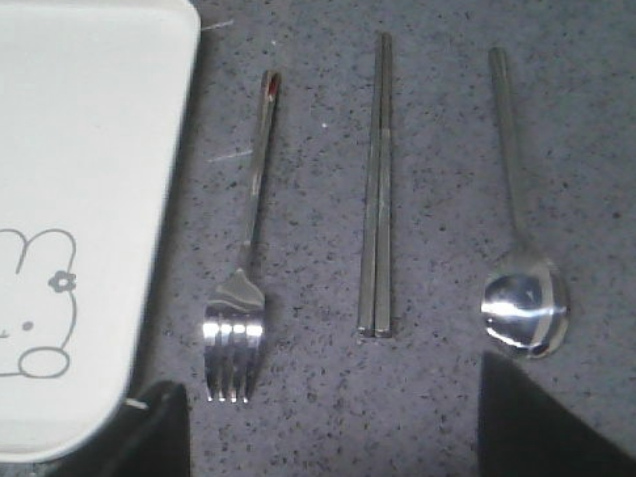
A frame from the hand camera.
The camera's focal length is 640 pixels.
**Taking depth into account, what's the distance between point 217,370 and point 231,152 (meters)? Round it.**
Roughly 0.12 m.

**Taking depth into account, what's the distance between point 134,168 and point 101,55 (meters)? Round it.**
Roughly 0.08 m.

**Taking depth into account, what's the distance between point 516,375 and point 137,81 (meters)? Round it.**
Roughly 0.30 m.

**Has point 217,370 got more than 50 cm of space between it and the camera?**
No.

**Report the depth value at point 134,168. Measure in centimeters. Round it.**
Roughly 32 cm.

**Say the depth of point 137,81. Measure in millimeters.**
Roughly 351 mm.

